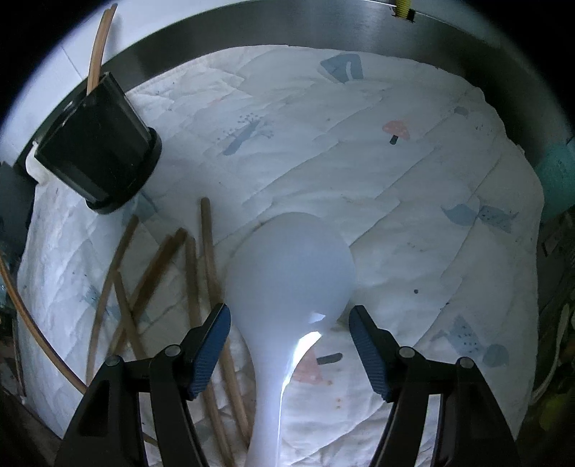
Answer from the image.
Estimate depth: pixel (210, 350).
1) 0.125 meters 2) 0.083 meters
2
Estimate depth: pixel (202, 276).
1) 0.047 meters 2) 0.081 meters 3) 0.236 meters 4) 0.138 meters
4
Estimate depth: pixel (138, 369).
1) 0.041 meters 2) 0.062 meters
2
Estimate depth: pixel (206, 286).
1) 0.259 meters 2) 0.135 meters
2
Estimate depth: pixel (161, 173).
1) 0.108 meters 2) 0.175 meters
2
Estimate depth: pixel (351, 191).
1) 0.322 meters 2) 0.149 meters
2
